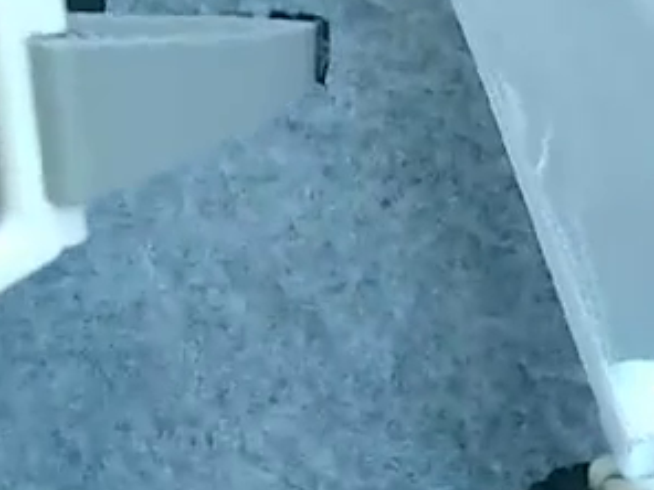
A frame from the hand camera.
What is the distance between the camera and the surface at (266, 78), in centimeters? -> It's roughly 18.3 cm from the lens.
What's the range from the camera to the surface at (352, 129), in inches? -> That's 9.9 in.
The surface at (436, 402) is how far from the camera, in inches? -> It's 8.8 in away.
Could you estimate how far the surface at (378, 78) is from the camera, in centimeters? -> The depth is 25.4 cm.
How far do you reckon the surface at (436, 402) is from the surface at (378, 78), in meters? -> Estimated: 0.084 m.
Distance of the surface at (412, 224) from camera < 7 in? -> no
